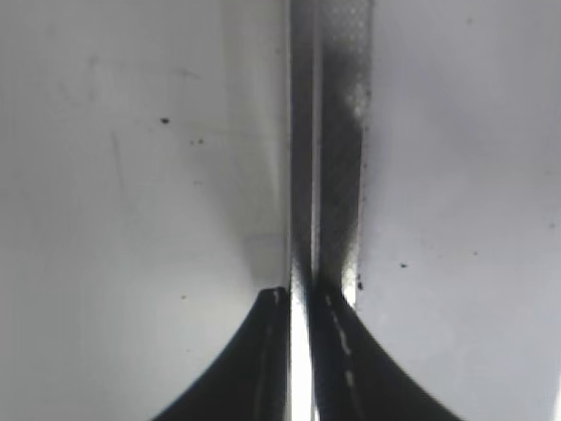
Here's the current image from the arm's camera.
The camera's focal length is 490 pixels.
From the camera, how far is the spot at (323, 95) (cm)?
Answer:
I'd estimate 10.7 centimeters.
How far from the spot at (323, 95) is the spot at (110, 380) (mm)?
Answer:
Just about 92 millimeters.
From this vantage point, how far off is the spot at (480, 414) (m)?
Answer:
Estimated at 0.143 meters.
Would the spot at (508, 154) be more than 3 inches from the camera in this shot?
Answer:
Yes
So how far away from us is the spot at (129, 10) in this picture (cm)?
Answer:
Somewhere near 10.0 centimeters.
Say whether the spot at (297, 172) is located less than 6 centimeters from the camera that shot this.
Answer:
No
